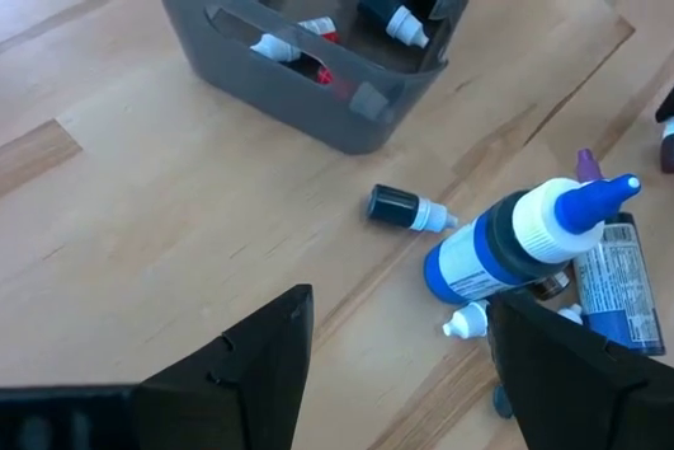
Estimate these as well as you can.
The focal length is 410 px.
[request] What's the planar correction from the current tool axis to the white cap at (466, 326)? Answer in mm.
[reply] right: 41 millimeters, then down: 61 millimeters
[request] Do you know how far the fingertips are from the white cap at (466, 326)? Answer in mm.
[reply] about 112 millimeters
